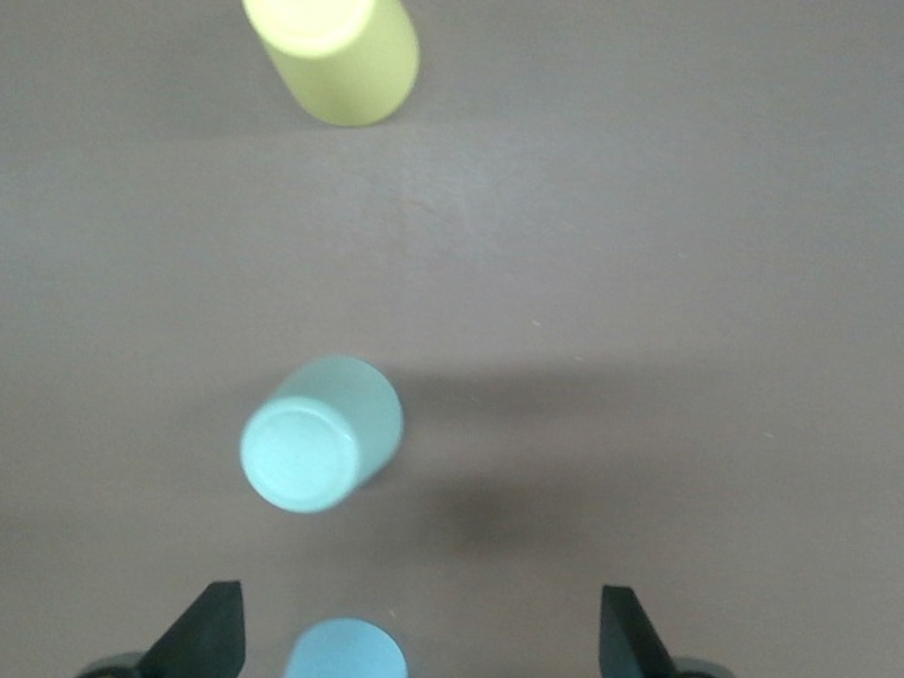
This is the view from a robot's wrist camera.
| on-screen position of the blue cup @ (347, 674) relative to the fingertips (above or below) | Below |
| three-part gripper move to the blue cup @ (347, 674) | Left: 6 cm, down: 13 cm and forward: 17 cm |
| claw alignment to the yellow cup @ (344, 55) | Left: 4 cm and up: 19 cm |
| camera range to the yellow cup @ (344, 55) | 26 cm |
